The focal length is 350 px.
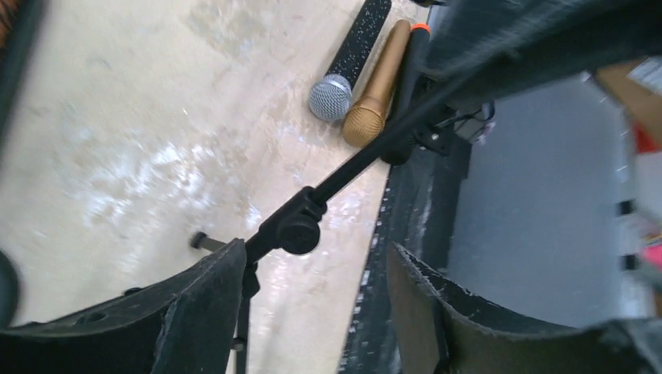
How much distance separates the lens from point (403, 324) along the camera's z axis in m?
0.112

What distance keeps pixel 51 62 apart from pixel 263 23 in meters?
0.224

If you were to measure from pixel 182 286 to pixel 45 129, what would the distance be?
300 mm

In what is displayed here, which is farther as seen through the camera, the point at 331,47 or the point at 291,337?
the point at 331,47

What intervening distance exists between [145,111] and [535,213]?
0.569 m

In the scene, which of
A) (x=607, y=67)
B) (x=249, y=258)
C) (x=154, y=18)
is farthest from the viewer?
(x=154, y=18)

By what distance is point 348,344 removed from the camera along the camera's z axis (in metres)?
0.361

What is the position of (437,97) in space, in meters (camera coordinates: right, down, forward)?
(0.050, -0.042, 0.161)

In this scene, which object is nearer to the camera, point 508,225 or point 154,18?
point 154,18

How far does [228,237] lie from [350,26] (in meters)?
0.345

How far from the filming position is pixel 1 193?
0.894 ft

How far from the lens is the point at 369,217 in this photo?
1.379ft

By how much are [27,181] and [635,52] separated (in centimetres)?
40.0

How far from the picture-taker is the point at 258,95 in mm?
399

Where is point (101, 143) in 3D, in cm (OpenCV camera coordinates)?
(-20.9, -4.0, 31.4)

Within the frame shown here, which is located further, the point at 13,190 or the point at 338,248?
the point at 338,248

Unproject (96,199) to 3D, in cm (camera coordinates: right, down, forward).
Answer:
(-20.4, 1.1, 30.0)

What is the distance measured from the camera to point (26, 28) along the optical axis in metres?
0.290

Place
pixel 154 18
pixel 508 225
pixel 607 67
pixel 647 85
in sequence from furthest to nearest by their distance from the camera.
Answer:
pixel 647 85
pixel 508 225
pixel 154 18
pixel 607 67

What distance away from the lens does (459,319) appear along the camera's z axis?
2.69 inches

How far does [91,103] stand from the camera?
319 millimetres

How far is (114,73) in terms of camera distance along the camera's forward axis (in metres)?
0.336

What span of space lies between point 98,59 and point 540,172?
0.647 metres
